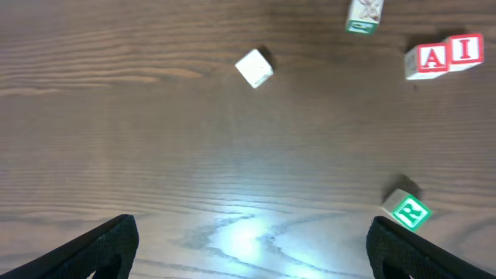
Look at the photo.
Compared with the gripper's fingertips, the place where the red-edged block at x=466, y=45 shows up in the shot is higher.
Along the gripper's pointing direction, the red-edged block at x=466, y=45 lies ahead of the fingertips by 20 centimetres.
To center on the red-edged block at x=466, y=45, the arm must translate right.
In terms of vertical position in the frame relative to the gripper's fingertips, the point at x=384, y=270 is further down.
